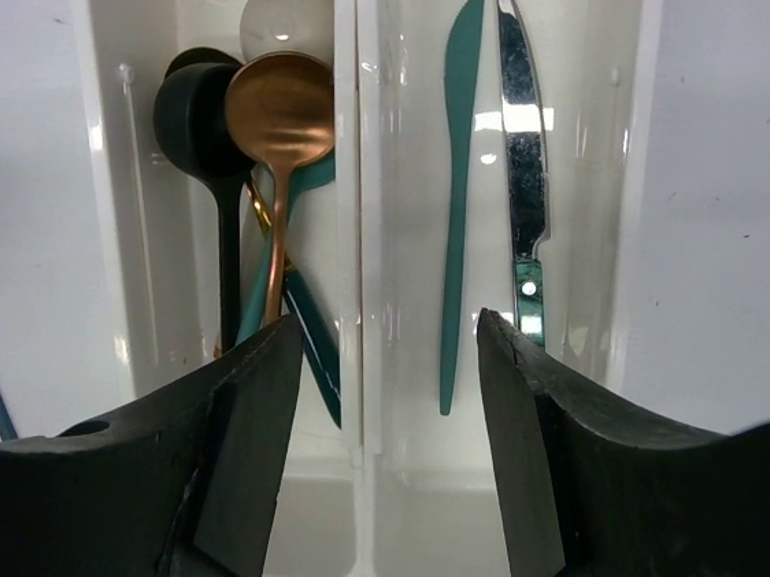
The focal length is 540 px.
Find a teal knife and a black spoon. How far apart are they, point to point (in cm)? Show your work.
Teal knife: pixel (465, 39), depth ≈ 23.3 cm
Black spoon: pixel (193, 139), depth ≈ 20.8 cm
Difference across the image ≈ 11.8 cm
Depth difference = 23.3 - 20.8 = 2.5 cm
Total distance = √(difference across the image² + depth difference²) = √(11.8² + 2.5²) = 12.1 cm
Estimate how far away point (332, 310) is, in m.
0.26
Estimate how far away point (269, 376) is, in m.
0.11
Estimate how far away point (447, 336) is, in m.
0.26
